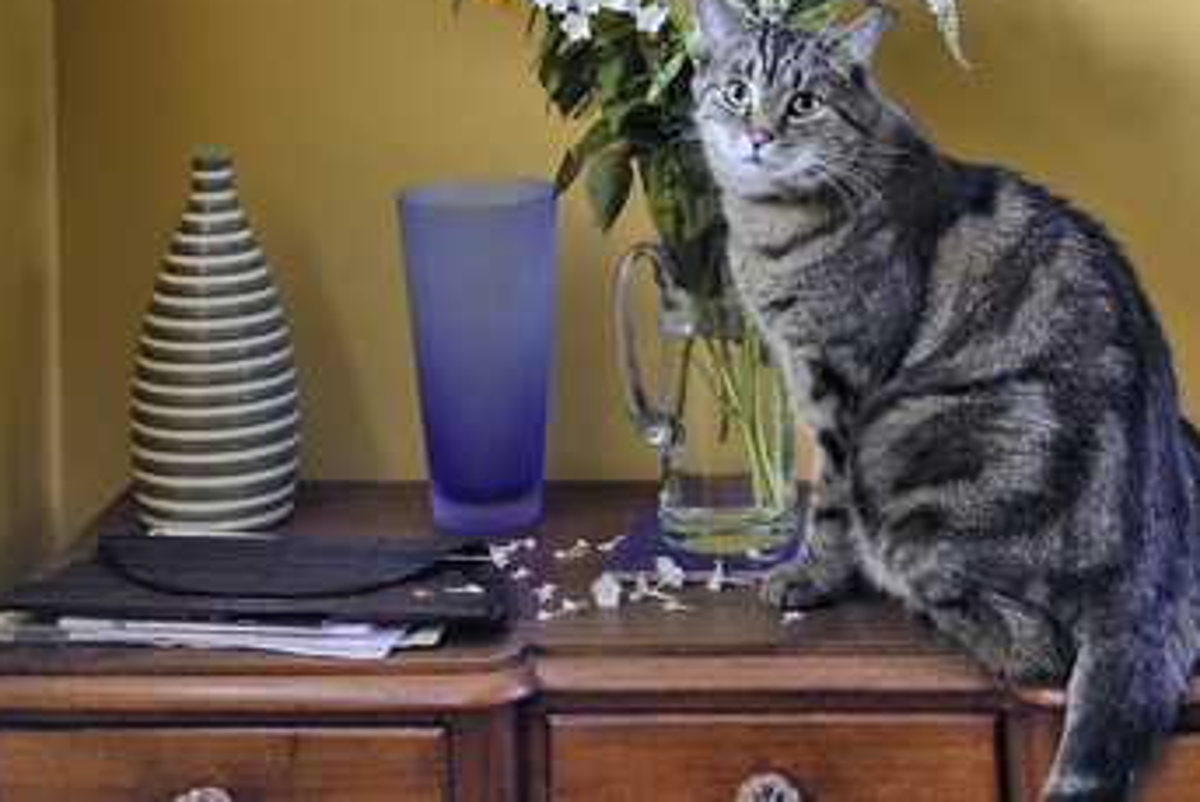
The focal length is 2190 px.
1. Need the striped ceramic vase at pixel <215, 376>'s length. Measure in centimeters. Answer in JSON.
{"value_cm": 23}
2. How far should the jaws open to grab the striped ceramic vase at pixel <215, 376> (centimeters)? Answer in JSON.
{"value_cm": 10}
3. Need the blue frosted vase at pixel <481, 341>'s length. Measure in centimeters. Answer in JSON.
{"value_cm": 22}
4. Planning a pinch grasp on the blue frosted vase at pixel <481, 341>: how wide is it (centimeters)? Answer in JSON.
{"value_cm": 9}
5. What's the depth to the blue frosted vase at pixel <481, 341> (centimeters)? Answer in JSON.
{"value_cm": 137}
6. So how far away from us is the striped ceramic vase at pixel <215, 376> in this picture (centimeters)? Answer in JSON.
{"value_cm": 135}
